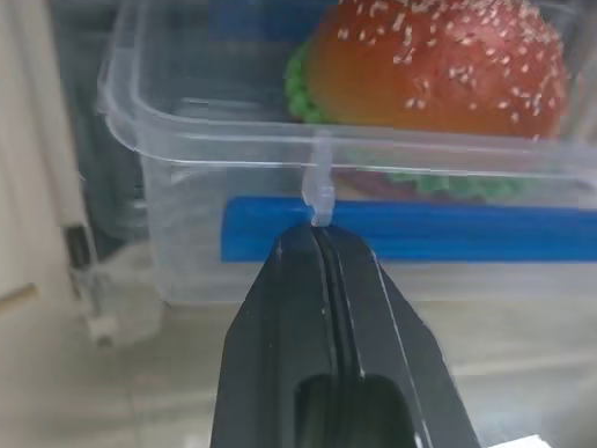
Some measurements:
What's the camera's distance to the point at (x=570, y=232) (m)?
0.124m
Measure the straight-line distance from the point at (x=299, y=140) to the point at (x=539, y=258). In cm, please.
7.5cm
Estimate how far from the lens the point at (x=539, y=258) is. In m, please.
0.124m
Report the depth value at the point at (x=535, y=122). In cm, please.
14.0cm
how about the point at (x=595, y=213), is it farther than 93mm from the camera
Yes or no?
yes
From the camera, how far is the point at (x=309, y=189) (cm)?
10.1cm
